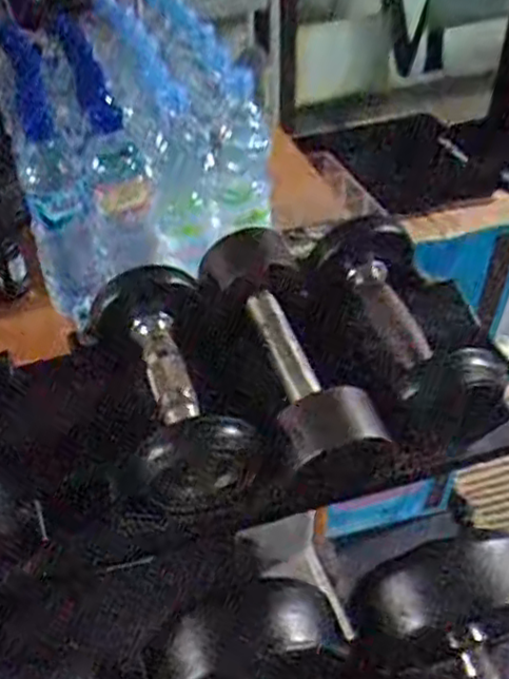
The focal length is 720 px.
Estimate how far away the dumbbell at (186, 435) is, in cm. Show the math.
Edge pixels: (131, 269), (211, 509)
True size ≈ 21.6 cm
Size in the image = sqrt((211 - 131)^2 + (509 - 269)^2) = 253 px
Depth = focal length * true size / size in the image = 720 * 21.6 / 253 = 61.5 cm
